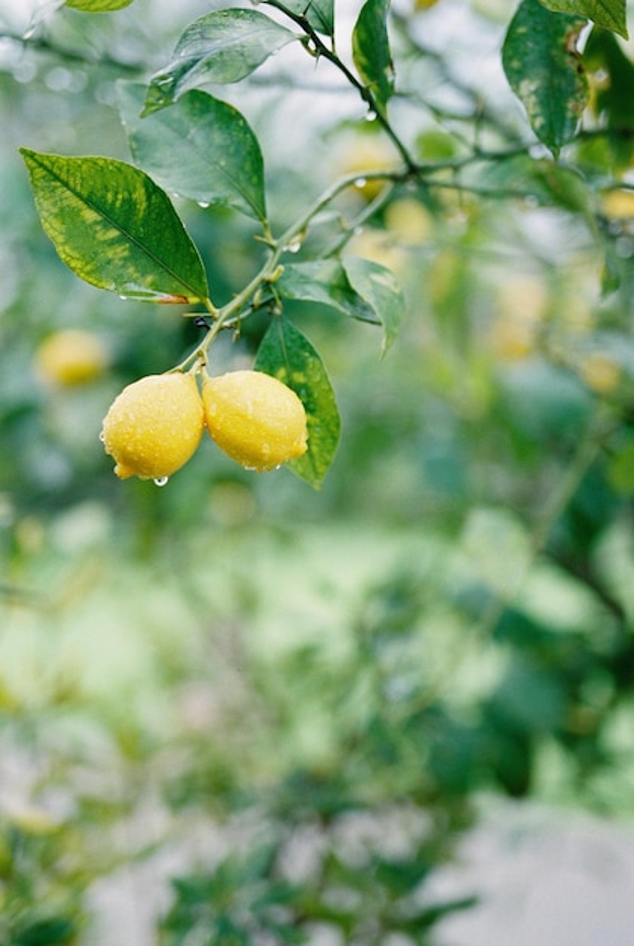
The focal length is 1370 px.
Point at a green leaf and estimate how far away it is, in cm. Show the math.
Pixel: (115, 227)
Opposite edges: (21, 151), (204, 298)
Size in the image = √((204 - 21)² + (298 - 151)²) = 235 px
Real size ≈ 14.4 cm
Depth = focal length · real size / size in the image = 1370 · 14.4 / 235 = 83.9 cm
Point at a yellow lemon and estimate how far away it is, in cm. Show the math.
Pixel: (154, 426)
Opposite edges: (118, 475), (190, 375)
Size in the image = √((190 - 118)² + (475 - 375)²) = 123 px
Real size ≈ 7.3 cm
Depth = focal length · real size / size in the image = 1370 · 7.3 / 123 = 81.3 cm
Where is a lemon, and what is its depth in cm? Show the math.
Pixel: (254, 419)
Opposite edges: (206, 380), (301, 455)
Size in the image = √((301 - 206)² + (455 - 380)²) = 121 px
Real size ≈ 7.3 cm
Depth = focal length · real size / size in the image = 1370 · 7.3 / 121 = 82.7 cm
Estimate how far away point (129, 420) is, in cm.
80.6
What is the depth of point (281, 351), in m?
0.90
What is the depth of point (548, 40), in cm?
95.6
